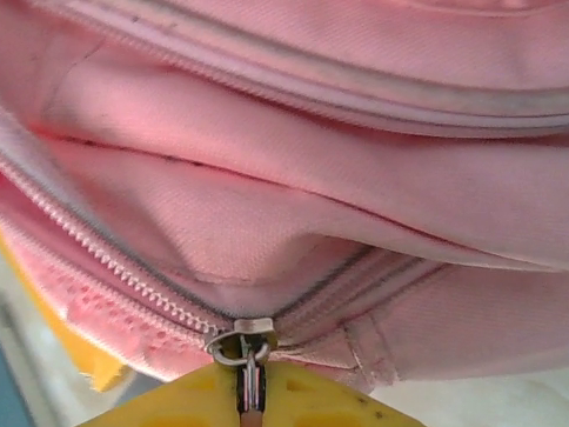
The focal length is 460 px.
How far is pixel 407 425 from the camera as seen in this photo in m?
0.068

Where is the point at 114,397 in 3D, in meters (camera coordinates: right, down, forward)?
(-0.084, 0.091, 0.222)

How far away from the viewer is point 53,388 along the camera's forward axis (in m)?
0.237

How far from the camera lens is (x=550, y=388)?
0.521 feet

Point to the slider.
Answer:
[242, 340]

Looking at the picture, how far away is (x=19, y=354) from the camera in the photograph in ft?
0.800

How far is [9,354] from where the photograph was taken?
0.240 metres

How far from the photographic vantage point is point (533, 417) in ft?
0.525

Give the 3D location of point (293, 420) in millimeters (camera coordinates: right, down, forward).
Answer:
(1, 31, 70)

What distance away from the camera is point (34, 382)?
0.787 feet

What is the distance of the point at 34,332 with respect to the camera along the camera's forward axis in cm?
24.4

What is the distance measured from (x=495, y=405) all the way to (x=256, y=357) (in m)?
0.118
